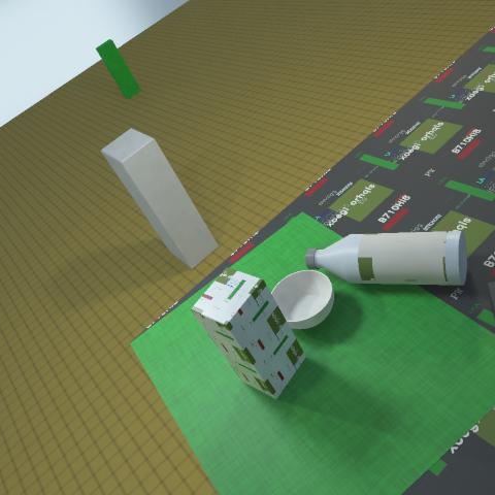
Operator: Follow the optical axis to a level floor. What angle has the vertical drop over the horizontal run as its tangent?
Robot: About 38 degrees.
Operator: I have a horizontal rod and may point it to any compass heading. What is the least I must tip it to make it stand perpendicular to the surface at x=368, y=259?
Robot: About 46 degrees.
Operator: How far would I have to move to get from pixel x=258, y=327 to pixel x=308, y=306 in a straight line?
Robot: About 150 millimetres.
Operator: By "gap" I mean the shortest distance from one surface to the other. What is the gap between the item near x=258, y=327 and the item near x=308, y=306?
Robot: About 16 millimetres.
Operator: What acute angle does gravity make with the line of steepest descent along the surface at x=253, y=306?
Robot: About 0 degrees.
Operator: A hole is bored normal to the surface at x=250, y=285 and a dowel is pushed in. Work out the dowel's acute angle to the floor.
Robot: About 89 degrees.
